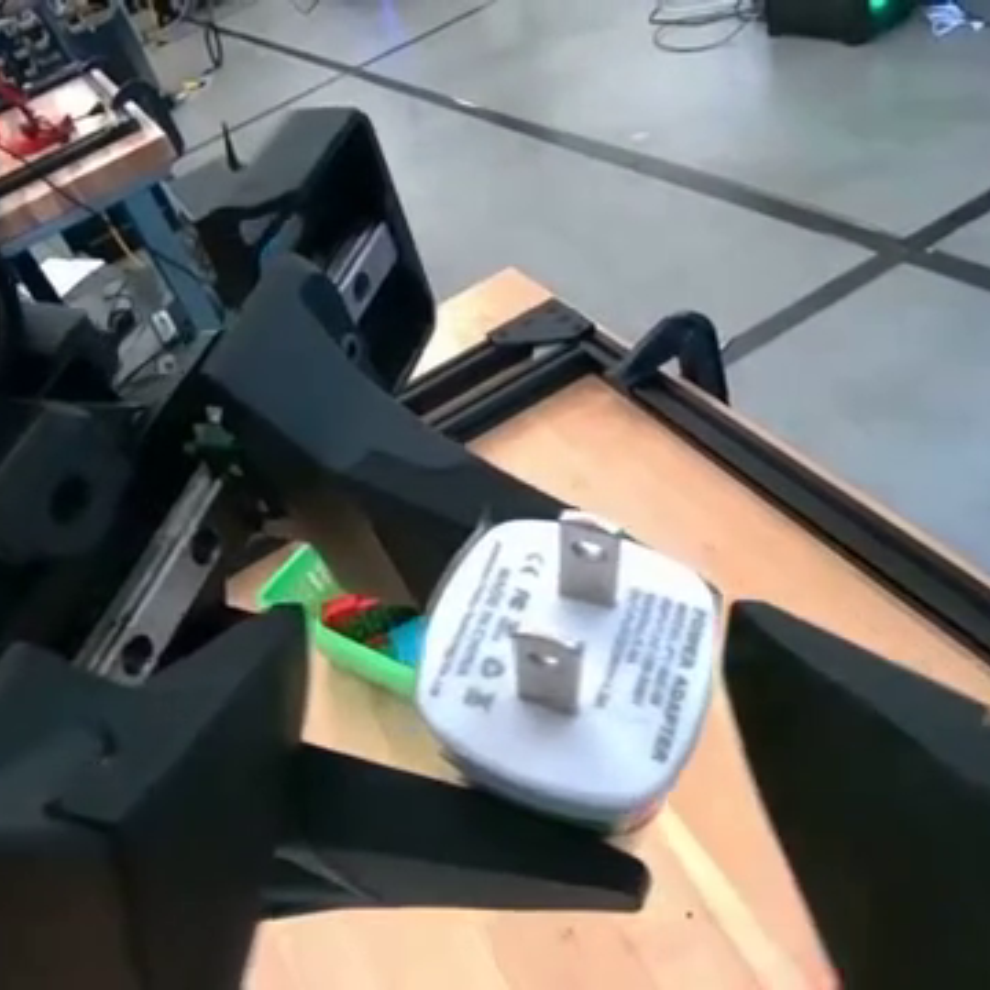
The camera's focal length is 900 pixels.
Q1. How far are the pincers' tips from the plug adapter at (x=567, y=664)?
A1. Looks like 0.7 in.

